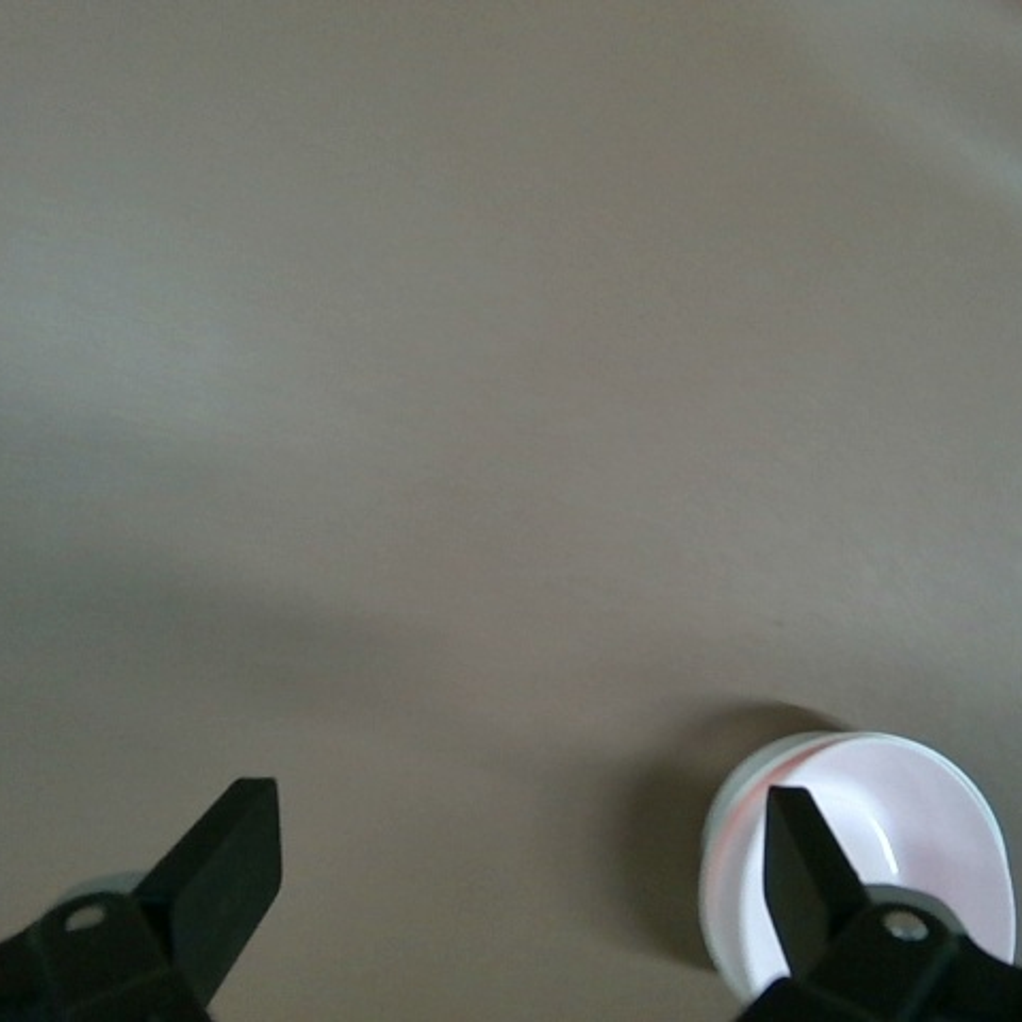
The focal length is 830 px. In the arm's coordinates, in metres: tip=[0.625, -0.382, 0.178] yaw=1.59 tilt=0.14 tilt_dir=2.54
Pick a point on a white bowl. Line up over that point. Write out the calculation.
White bowl: at (912, 820)
Spot straight below the gripper: (515, 683)
Error right in the image ≈ 0.150 m
Error up in the image ≈ -0.052 m
Image right, in the arm's axes = (cos(yaw), sin(yaw)) = (cos(1.59), sin(1.59)) = (-0.019, 1.000)
Image up, in the arm's axes = (-sin(yaw), cos(yaw)) = (-1.000, -0.019)
Move = error right · image right + error up · image up = 0.150 · (-0.019, 1.000) + (-0.052) · (-1.000, -0.019) = (0.049, 0.151) m
New position = tip + move = (0.625, -0.382) + (0.049, 0.151) = (0.674, -0.231) m
Distance to move = √(0.049² + 0.151²) = 0.159 m
Lined up before moving (within 0.02 m)? 0.159 ≥ 0.02, so no
